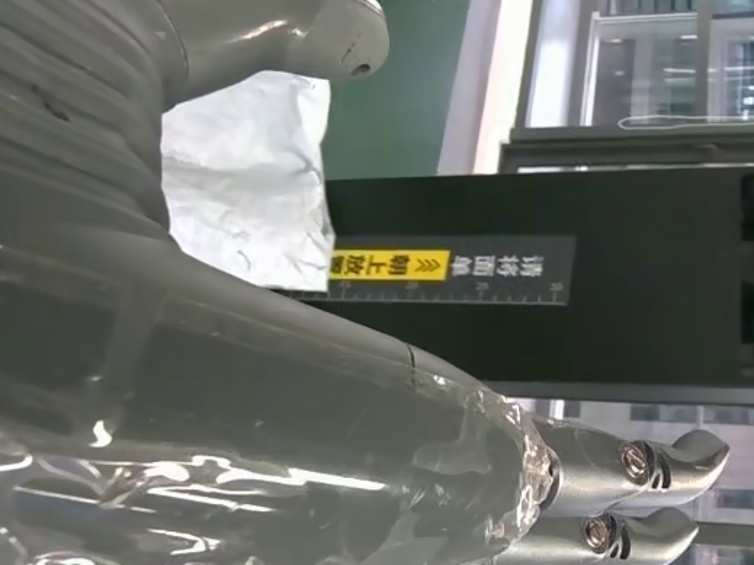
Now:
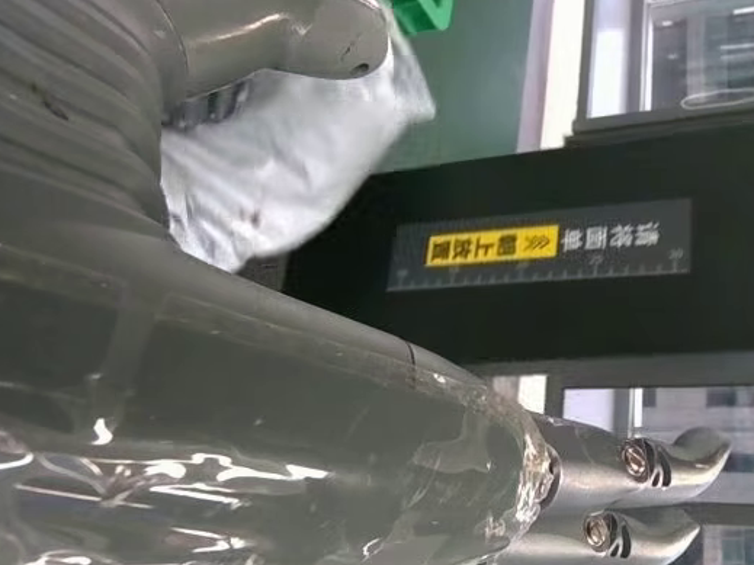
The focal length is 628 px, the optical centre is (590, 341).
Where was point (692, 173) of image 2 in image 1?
[579, 212]
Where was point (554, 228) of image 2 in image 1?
[445, 253]
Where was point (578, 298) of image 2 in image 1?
[463, 322]
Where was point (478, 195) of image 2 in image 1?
[376, 214]
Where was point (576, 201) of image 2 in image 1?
[470, 228]
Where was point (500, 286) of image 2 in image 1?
[388, 304]
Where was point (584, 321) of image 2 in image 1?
[467, 345]
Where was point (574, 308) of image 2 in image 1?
[458, 332]
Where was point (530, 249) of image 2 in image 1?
[421, 271]
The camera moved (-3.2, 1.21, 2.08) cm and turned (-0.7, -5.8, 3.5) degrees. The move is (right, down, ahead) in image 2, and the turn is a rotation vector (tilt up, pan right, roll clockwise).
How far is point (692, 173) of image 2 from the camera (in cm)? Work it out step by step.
Same point in image 1: (579, 212)
Lens distortion: small
Corrected for the turn = (579, 212) rotated by (0.7, 5.8, -3.5) degrees = (635, 203)
Shift in x = 635 - 692 = -57 px
Pixels from centre = 635 - 590 = 45 px
Depth = (focal length * move right - pixels from centre * move ahead) / shift = (628 * (-3.2) - 45 * 2.08) / (-57) = (-2009.6 - 93.6) / (-57) = -2103.2 / (-57) = 36.9 cm
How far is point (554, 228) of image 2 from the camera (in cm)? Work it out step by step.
Same point in image 1: (445, 253)
Lens distortion: small
Corrected for the turn = (445, 253) rotated by (0.7, 5.8, -3.5) degrees = (505, 254)
Shift in x = 505 - 554 = -49 px
Pixels from centre = 505 - 590 = -85 px
Depth = (focal length * move right - pixels from centre * move ahead) / shift = (628 * (-3.2) - (-85) * 2.08) / (-49) = (-2009.6 - (-176.8)) / (-49) = -1832.8 / (-49) = 37.4 cm
